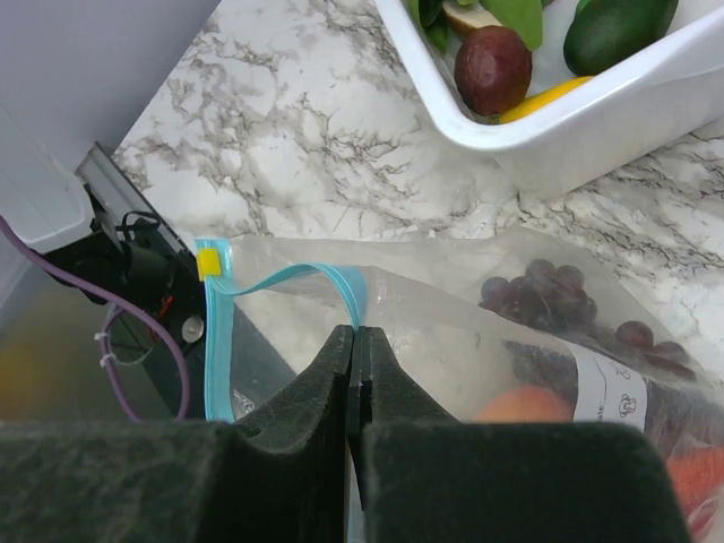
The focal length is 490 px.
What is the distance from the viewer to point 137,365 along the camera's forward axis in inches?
21.91

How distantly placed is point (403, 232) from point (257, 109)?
0.861ft

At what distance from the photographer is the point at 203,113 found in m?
0.62

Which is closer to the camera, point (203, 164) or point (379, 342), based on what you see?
point (379, 342)

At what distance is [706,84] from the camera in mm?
269

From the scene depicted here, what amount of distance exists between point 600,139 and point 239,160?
402 mm

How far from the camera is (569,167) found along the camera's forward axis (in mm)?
314

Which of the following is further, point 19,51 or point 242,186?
point 19,51

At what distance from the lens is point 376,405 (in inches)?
3.34

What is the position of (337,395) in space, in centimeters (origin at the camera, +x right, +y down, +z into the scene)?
(-0.5, 2.3, 9.2)

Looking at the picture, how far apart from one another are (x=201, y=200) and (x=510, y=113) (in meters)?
0.38

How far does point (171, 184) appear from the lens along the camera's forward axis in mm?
617

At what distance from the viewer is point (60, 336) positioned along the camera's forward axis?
0.65 m

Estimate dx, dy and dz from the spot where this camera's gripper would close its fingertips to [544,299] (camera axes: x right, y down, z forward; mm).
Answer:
(128, 0, 187)

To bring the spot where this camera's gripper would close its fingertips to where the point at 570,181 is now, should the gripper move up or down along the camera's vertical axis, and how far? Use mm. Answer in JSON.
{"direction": "up", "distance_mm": 83}

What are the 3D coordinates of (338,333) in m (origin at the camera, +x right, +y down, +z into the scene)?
(-0.006, 0.017, 0.134)

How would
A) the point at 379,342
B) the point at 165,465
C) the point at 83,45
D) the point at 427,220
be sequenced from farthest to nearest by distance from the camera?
the point at 83,45 → the point at 427,220 → the point at 379,342 → the point at 165,465

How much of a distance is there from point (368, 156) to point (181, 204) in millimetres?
254

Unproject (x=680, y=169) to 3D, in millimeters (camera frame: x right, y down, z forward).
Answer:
(229, -74, 341)

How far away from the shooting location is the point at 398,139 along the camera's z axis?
46.8 cm

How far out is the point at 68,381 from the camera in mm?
613

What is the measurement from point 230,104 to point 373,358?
0.56 metres

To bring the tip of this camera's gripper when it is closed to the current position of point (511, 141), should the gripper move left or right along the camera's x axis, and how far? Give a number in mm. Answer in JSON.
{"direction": "right", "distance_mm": 78}

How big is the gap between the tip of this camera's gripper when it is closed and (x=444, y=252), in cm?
27.0

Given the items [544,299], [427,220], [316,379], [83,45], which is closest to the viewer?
[316,379]

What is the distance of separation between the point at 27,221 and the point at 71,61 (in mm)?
355

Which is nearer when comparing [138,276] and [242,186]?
[138,276]
